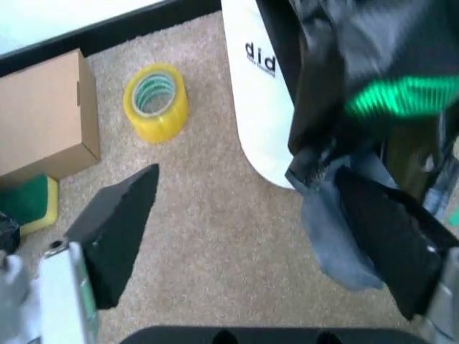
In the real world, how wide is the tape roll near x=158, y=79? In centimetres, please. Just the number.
12.0
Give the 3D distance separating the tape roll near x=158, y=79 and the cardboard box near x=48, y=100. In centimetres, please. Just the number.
21.0
